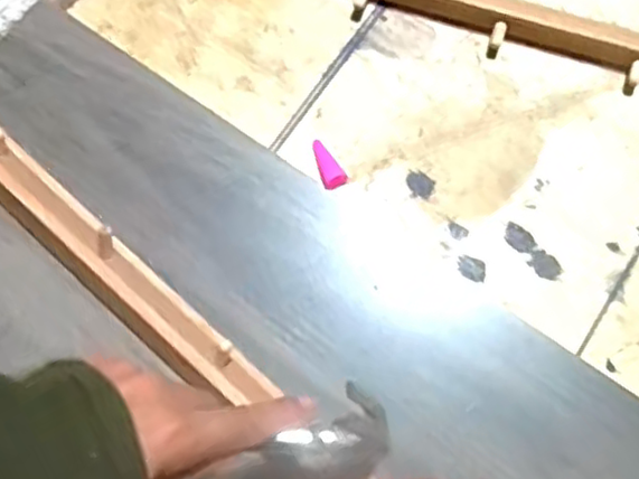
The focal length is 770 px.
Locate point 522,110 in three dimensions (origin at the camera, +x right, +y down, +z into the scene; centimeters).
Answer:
(13.7, -8.7, 50.9)

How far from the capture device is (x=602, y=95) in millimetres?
507

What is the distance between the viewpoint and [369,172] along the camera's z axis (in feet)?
1.65

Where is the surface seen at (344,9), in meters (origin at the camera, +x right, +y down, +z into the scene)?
(0.018, -0.161, 0.532)

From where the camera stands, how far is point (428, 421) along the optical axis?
0.46 m

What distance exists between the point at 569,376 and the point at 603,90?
0.641 feet

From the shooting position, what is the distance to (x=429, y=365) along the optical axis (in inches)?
18.38

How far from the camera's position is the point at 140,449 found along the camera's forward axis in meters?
0.33

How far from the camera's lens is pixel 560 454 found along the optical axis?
17.51 inches

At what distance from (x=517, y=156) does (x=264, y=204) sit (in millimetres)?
170

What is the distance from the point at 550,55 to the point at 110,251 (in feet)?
1.04

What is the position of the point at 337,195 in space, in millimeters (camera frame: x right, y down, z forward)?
(12, -29, 502)

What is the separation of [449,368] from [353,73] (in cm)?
20.9

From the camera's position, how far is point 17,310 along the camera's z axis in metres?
0.49

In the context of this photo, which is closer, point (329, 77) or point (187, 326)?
point (187, 326)

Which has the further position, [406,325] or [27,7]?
[27,7]

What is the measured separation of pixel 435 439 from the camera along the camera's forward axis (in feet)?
1.48

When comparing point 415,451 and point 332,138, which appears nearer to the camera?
point 415,451

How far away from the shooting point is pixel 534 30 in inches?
19.86

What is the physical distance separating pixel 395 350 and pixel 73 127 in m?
0.25

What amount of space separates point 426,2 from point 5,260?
32.1 cm
